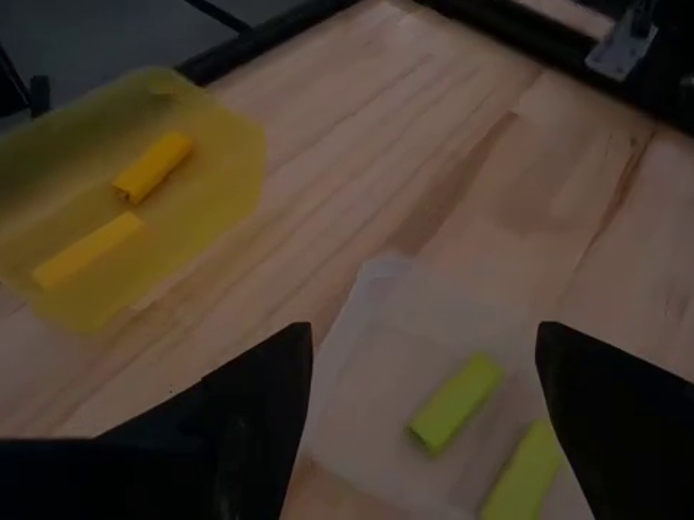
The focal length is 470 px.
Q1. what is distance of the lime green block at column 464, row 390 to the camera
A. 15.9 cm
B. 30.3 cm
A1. B. 30.3 cm

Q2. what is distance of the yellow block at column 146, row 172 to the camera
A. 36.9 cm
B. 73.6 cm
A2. A. 36.9 cm

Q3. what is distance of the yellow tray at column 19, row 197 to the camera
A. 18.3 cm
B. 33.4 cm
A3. B. 33.4 cm

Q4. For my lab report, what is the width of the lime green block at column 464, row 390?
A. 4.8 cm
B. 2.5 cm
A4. B. 2.5 cm

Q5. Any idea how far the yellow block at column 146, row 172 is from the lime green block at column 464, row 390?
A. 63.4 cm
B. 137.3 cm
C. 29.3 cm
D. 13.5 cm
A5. C. 29.3 cm

